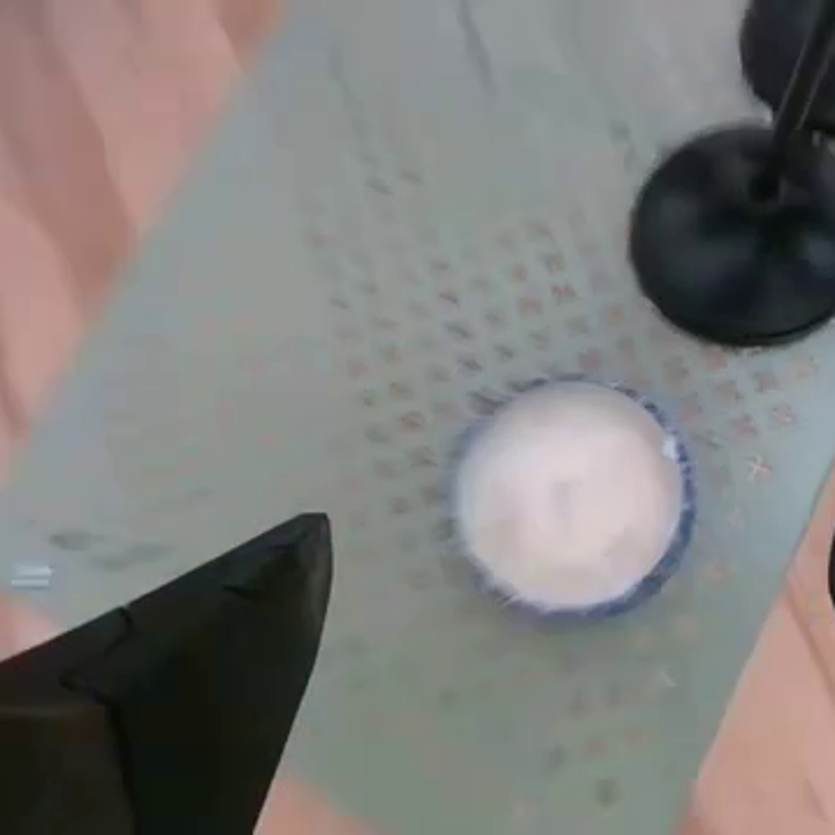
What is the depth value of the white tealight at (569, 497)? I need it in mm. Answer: 184 mm or so.
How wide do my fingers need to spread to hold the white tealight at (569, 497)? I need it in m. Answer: Something like 0.059 m.
